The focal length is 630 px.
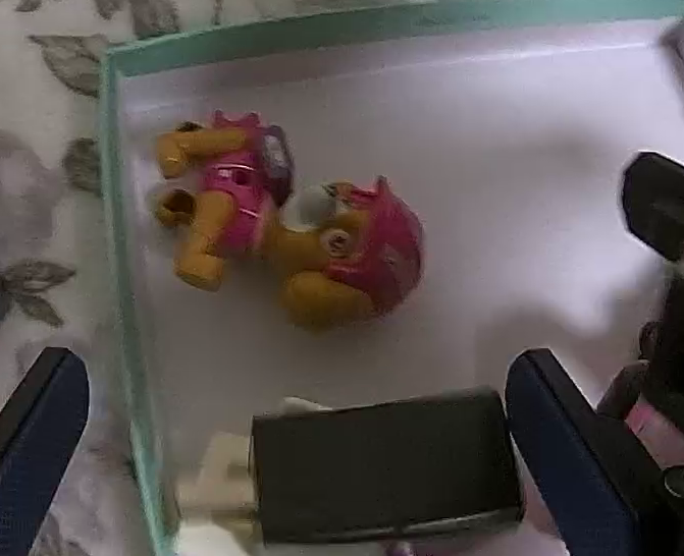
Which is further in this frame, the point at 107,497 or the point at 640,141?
the point at 640,141

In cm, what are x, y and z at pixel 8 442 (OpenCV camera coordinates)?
(-4.9, 2.6, 8.2)

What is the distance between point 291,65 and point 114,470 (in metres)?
0.14

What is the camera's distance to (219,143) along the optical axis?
16.9 centimetres

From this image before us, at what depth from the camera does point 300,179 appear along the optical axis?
0.19 m

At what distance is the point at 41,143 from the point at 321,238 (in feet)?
0.35

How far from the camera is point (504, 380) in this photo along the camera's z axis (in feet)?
0.61

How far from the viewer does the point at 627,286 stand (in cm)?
19.9

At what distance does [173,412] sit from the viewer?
173 mm

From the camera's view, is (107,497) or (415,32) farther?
(415,32)

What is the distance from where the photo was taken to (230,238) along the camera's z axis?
6.36 inches

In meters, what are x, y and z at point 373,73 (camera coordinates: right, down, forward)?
(0.011, -0.069, 0.206)

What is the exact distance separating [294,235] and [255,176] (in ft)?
0.07

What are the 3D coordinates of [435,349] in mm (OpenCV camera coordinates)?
(28, 22, 186)

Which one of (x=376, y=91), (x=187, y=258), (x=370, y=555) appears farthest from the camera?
(x=376, y=91)

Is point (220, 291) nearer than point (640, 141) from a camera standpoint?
Yes

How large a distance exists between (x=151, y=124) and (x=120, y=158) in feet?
0.08

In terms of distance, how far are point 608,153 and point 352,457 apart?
15.3 centimetres

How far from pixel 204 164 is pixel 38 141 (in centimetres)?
6.6

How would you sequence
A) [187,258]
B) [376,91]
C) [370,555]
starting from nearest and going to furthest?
[370,555]
[187,258]
[376,91]

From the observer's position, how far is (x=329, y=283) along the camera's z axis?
0.15 m

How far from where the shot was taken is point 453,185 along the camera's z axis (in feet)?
0.66

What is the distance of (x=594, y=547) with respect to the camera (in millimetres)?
82
